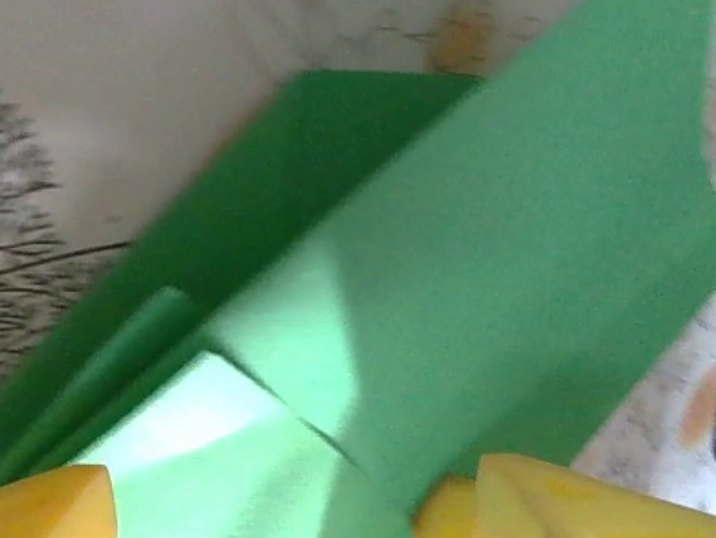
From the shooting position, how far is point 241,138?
0.122m

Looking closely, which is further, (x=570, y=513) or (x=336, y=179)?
(x=336, y=179)

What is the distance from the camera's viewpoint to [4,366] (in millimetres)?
106

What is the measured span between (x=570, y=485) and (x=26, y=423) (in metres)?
0.080

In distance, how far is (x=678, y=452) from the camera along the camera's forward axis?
1.065 feet

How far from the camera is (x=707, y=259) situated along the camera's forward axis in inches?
6.94

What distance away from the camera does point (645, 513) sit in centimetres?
7.8

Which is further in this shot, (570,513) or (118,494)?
(118,494)

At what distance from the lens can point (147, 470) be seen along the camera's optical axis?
4.29 inches

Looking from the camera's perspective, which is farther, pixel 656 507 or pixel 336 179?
pixel 336 179

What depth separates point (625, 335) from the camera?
0.167m

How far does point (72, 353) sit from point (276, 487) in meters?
0.043

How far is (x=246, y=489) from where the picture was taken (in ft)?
0.406

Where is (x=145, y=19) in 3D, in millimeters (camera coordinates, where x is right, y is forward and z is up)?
(-32, 104, 38)

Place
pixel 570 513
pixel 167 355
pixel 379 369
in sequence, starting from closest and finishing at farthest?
pixel 570 513, pixel 167 355, pixel 379 369

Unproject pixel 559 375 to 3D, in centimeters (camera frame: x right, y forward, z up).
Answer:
(4.3, 16.0, -2.3)

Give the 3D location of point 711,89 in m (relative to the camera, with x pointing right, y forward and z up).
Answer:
(0.112, 0.237, 0.058)

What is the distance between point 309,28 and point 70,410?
7.5 centimetres

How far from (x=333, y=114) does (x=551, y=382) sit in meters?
0.076

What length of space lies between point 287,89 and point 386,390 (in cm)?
5.7

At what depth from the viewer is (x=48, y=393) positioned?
0.111 meters

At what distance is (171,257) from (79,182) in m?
0.021

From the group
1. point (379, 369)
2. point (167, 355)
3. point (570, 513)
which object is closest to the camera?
point (570, 513)
